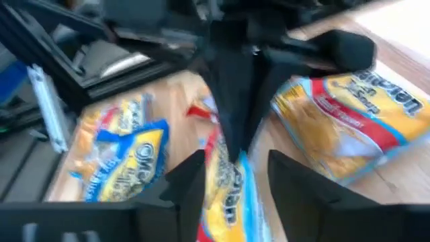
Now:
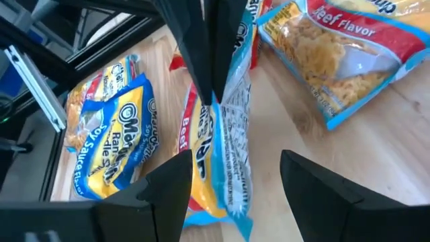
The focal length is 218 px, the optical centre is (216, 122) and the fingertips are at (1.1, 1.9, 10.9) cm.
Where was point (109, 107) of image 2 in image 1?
[126, 142]
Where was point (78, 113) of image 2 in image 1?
[91, 141]
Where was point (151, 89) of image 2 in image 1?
[168, 133]
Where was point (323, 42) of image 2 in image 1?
[323, 124]
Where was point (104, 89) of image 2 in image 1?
[119, 122]
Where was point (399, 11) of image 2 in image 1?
[382, 114]
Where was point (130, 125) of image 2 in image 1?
[145, 163]
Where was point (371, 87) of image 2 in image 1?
[358, 168]
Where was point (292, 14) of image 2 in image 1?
[299, 95]
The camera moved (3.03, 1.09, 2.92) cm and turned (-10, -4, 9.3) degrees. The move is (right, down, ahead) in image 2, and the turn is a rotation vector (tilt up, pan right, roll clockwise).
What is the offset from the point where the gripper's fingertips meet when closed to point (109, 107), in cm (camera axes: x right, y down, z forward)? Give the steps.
Match in image 1: (126, 142)
Lens distortion: small
Corrected for the turn = (126, 142) rotated by (10, 4, -9.3) degrees = (145, 117)
Parallax in x = 145 − 109 = 36 px
Pixels from centre = 145 − 216 = -71 px
Depth = (focal length × move right − pixels from centre × move ahead) ÷ parallax = (218 × 3.03 − (-71) × 2.92) ÷ 36 = (660.54 − (-207.32)) ÷ 36 = 867.86 ÷ 36 = 24.1 cm
Right of the camera ≈ -12.0 cm
Down from the camera ≈ -1.7 cm
From the fingertips = (right, down, depth) − fingertips = (-12.0, -1.7, 24.1) − (1.1, 1.9, 10.9) = (-13.1, -3.6, 13.2) cm
Between the fingers? no
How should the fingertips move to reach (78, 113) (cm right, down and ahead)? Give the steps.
Match in image 1: (91, 141)
Lens distortion: small
Corrected for the turn = (91, 141) rotated by (10, 4, -9.3) degrees = (113, 121)
Parallax in x = 113 − 78 = 35 px
Pixels from centre = 113 − 216 = -103 px
Depth = (focal length × move right − pixels from centre × move ahead) ÷ parallax = (218 × 3.03 − (-103) × 2.92) ÷ 35 = (660.54 − (-300.76)) ÷ 35 = 961.3 ÷ 35 = 27.5 cm
Right of the camera ≈ -17.6 cm
Down from the camera ≈ -1.2 cm
From the fingertips = (right, down, depth) − fingertips = (-17.6, -1.2, 27.5) − (1.1, 1.9, 10.9) = (-18.7, -3.1, 16.6) cm
Between the fingers? no
